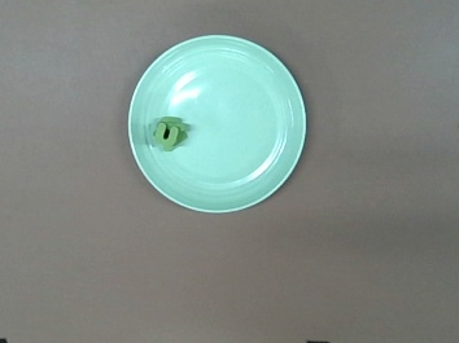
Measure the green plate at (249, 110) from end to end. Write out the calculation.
Real size ≈ 20.1 cm
Edges: (127, 124), (306, 124)
Apparent size = 306 - 127 = 179 px
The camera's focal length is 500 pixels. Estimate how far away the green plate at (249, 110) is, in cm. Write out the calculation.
Distance = focal length · real size / apparent size = 500 · 20.1 / 179 = 56.1 cm
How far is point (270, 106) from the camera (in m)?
0.577
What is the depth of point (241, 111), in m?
0.581
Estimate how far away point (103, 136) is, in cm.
60.6
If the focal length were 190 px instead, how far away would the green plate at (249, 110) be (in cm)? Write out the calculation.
Distance = focal length · real size / apparent size = 190 · 20.1 / 179 = 21.3 cm
